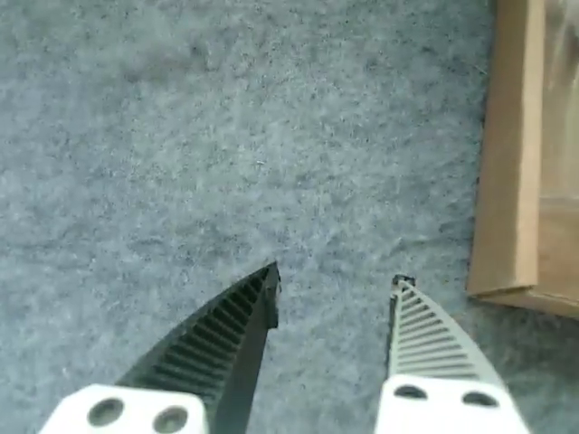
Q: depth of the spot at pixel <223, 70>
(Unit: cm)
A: 18.2 centimetres
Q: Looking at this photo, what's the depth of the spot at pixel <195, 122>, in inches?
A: 7.0 inches
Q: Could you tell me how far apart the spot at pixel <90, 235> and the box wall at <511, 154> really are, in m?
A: 0.161 metres
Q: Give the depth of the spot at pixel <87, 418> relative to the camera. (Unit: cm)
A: 7.1 centimetres
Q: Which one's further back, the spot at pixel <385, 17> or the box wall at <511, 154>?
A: the spot at pixel <385, 17>
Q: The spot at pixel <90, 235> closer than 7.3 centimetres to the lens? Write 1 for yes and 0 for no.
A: 0
